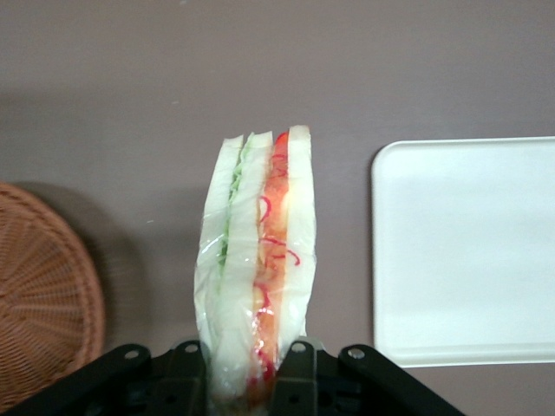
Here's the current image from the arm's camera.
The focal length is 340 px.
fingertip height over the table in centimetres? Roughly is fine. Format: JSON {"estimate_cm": 23}
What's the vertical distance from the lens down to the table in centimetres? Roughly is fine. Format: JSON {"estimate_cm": 39}
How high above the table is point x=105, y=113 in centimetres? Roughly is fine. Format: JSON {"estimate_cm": 0}
